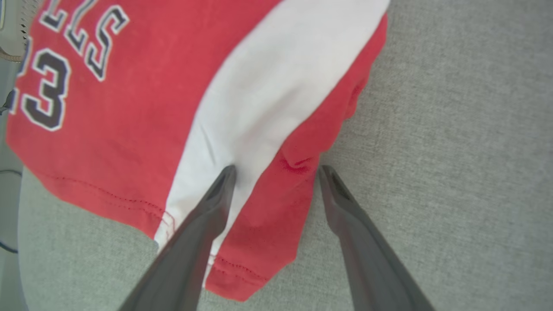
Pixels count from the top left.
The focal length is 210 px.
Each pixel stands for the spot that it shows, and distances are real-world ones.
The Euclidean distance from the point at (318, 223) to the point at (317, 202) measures 0.011 m.
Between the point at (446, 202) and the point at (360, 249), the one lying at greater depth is the point at (446, 202).
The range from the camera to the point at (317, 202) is 0.107 m.
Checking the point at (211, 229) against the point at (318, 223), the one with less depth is the point at (211, 229).
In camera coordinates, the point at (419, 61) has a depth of 0.097 m.
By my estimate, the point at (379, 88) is 0.100 m from the camera.
